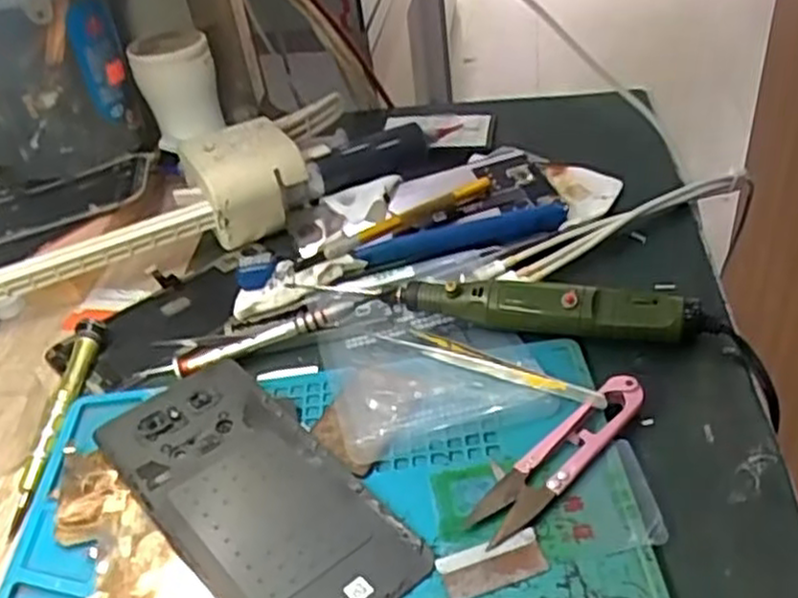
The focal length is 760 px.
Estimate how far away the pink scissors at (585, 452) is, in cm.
31.1
